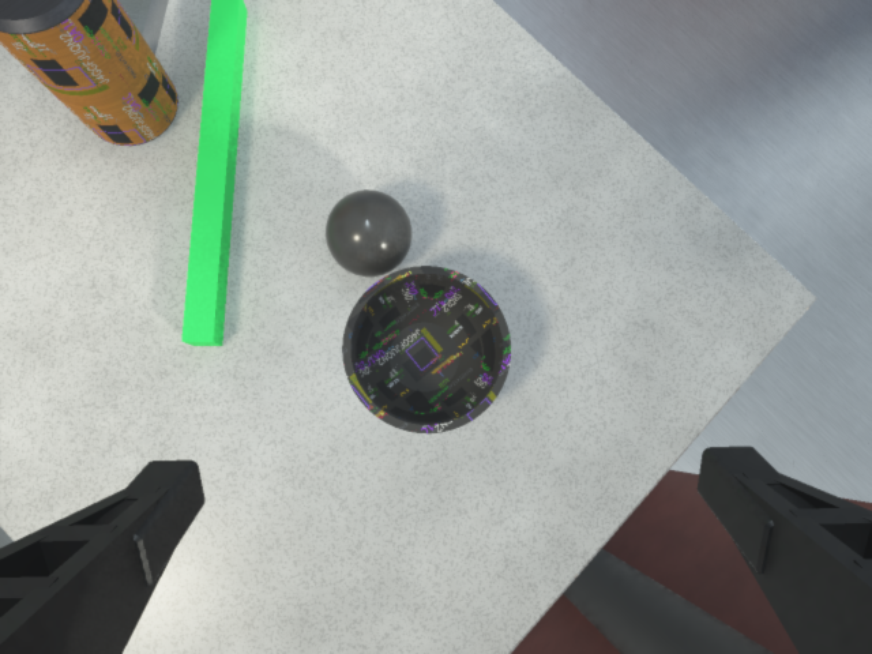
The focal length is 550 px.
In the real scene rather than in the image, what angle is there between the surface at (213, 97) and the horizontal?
0°
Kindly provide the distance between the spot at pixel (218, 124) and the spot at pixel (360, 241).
14.2 cm
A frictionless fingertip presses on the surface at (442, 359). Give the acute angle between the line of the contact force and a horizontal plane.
90°
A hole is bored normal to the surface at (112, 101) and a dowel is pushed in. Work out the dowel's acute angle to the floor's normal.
90°
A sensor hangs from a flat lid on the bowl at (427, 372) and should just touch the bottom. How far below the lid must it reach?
4.6 cm
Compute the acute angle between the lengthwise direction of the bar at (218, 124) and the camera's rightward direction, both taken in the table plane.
90°
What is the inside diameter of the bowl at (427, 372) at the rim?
9.2 cm
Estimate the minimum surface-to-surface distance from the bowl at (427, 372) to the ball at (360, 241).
0.8 cm
